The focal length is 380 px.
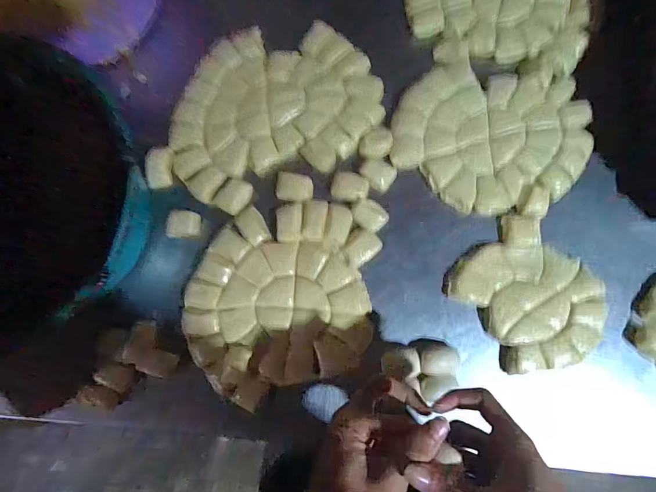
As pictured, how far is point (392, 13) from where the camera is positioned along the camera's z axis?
0.510 meters

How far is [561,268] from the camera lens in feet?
1.472

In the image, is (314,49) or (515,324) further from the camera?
(314,49)

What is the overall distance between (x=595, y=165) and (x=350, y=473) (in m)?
0.447

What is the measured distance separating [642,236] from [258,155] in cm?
47.8

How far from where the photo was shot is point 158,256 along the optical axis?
461mm

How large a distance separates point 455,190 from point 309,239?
0.186 meters

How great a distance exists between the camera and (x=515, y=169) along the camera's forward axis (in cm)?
46.2

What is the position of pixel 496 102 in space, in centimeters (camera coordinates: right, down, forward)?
(20.7, -17.6, 47.4)

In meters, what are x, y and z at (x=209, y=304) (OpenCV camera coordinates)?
(-0.136, 0.068, 0.442)

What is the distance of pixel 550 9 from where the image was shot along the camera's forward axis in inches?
19.33

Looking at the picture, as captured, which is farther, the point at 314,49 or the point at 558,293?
the point at 314,49

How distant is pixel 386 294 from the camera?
17.89 inches

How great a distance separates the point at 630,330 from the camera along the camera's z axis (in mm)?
447

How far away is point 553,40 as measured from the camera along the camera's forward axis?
0.484m

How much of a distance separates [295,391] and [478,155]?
0.354m

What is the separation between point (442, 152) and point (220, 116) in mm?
273

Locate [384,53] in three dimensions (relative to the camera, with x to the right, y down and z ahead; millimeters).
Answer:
(75, -258, 513)

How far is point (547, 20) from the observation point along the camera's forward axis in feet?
1.607

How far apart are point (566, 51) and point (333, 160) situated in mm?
322
